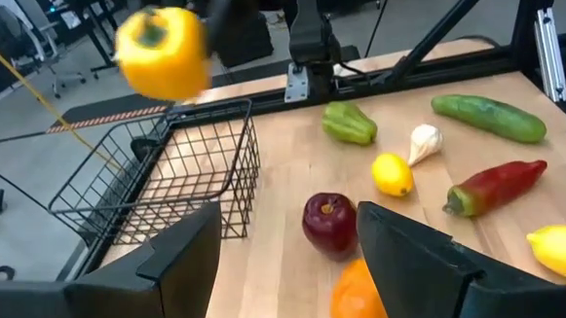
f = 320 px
Operator: Suppose the apple and the pepper seen at (505, 182) trade spots. Would the apple then be the one farther left in the image?
Robot: no
Operator: If the arm must grab whichever item is horizontally nearer the right edge of the image, which does it take, the pepper seen at (505, 182) or the lemon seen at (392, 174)?
Robot: the pepper
